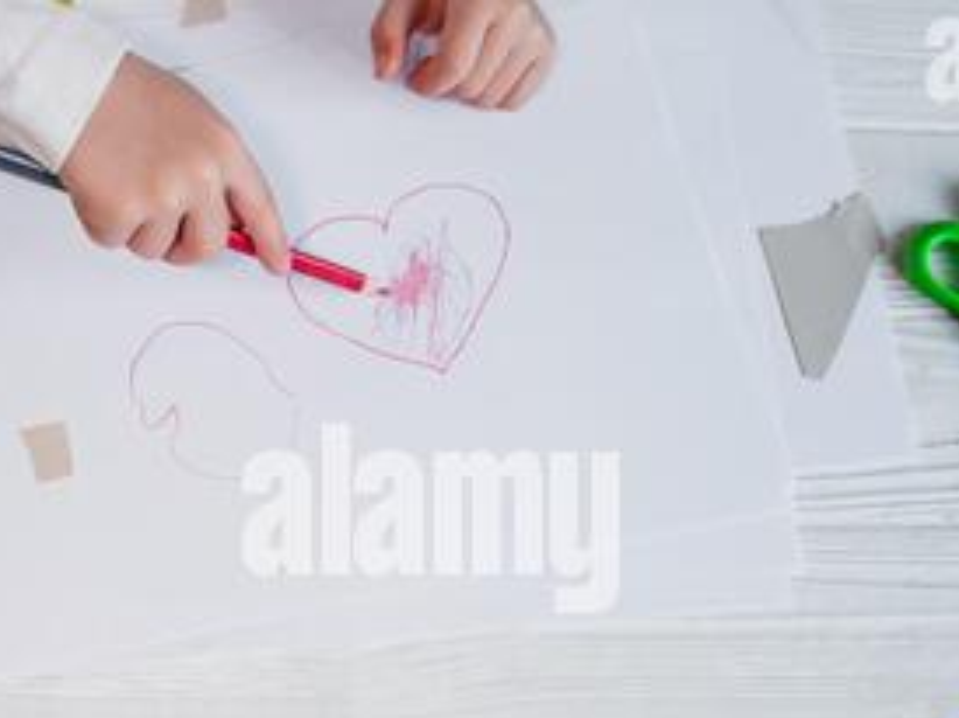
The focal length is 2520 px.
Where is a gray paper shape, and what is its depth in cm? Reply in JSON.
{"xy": [824, 278], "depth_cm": 95.8}
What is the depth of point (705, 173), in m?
0.958
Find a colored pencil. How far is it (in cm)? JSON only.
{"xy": [232, 236], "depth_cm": 92.2}
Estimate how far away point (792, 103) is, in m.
0.971
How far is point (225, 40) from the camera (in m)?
0.958
